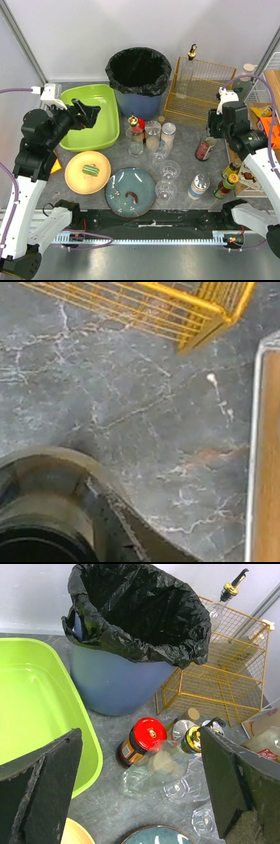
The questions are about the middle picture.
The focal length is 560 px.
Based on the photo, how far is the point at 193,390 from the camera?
36.9 cm

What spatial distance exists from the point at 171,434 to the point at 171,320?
7.3cm

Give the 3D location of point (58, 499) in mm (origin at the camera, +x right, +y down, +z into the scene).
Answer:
(-20, 19, 137)

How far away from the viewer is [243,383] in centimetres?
37.4

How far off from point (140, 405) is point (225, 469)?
0.067 metres

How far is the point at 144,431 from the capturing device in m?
0.364

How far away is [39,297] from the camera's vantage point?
0.360 metres

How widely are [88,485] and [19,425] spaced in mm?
205

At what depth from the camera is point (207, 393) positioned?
370mm

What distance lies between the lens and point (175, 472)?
365mm

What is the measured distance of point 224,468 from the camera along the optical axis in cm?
36.9

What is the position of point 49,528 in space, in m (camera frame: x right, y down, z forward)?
(-0.018, 0.021, 0.109)

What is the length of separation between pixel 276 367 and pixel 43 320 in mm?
148

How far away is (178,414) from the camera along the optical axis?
36.7 cm

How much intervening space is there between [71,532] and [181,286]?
11.23 inches

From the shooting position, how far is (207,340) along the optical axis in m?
0.367

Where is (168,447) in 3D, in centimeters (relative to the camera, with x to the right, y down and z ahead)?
(1.7, 1.7, 36.5)

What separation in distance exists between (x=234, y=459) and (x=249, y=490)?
0.021m
